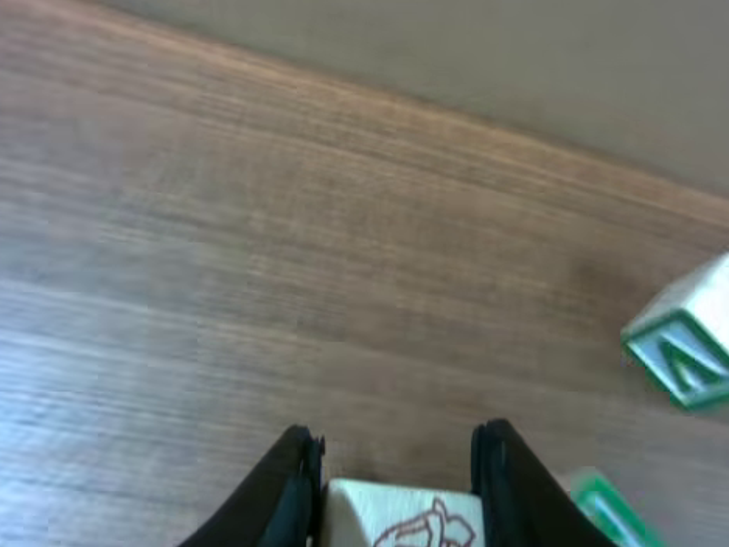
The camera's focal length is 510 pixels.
**Question:** Range to the point at (554,423)?
**Answer:** ~14.1 centimeters.

**Question:** So how far away from us is the point at (617,115) in this picture?
**Answer:** ~17.6 centimeters.

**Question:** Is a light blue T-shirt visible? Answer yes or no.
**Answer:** No.

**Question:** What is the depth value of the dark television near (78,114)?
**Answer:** No dark television in view.

**Question:** In terms of depth, which comes first from the camera: the point at (390,53) or the pale cube near (400,524)?
**Answer:** The pale cube near (400,524).

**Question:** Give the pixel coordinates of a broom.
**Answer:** No broom visible.

